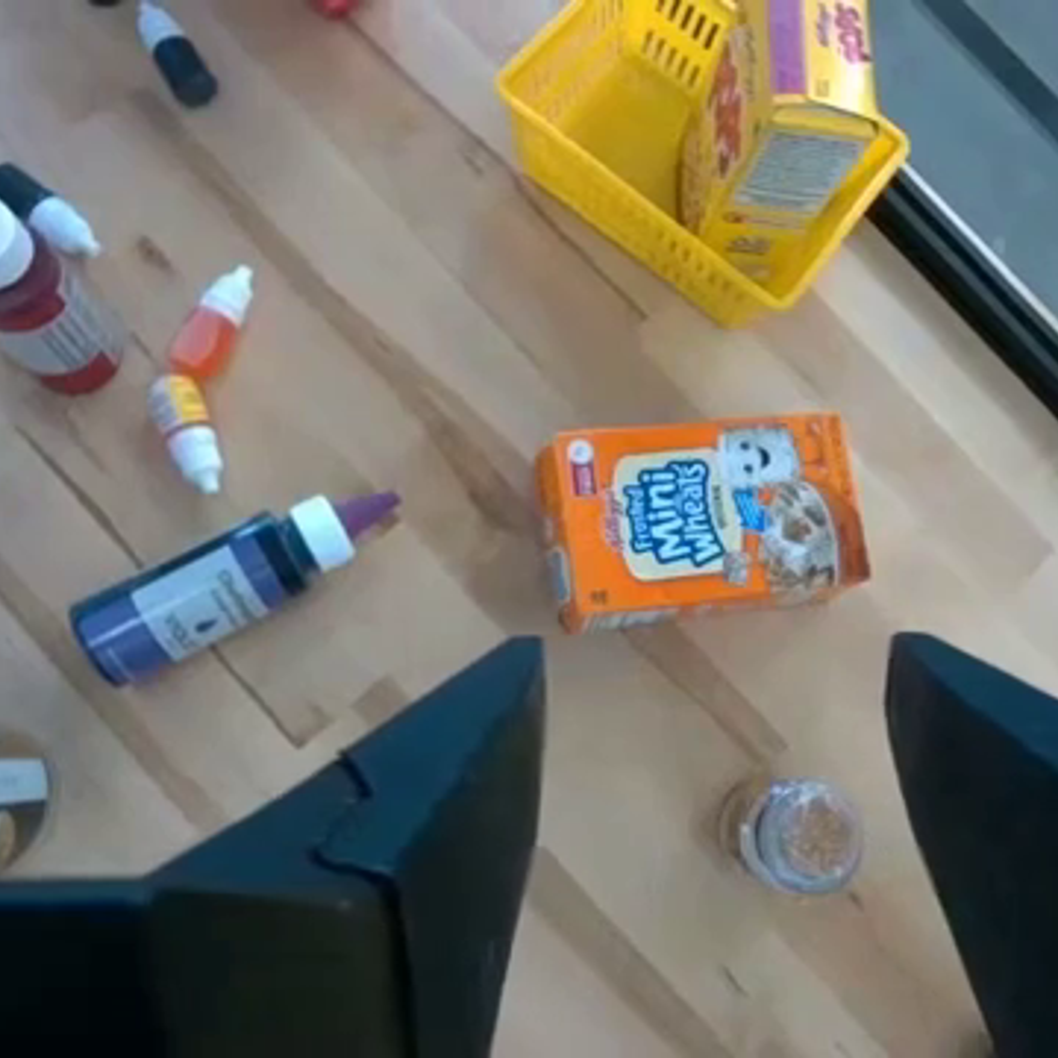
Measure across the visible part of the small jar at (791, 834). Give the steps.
True size ≈ 3.9 cm
Edges: (788, 891), (794, 779)
Apparent size = sqrt((794 - 788)^2 + (891 - 779)^2) = 112 px
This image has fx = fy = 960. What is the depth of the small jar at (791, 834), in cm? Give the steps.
Distance from the camera = focal length * true size / apparent size = 960 * 3.9 / 112 = 33.4 cm
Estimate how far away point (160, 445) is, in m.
0.378
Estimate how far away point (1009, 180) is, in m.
1.586
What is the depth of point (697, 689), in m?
0.400
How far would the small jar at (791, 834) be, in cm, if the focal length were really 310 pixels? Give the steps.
Distance from the camera = focal length * true size / apparent size = 310 * 3.9 / 112 = 10.8 cm
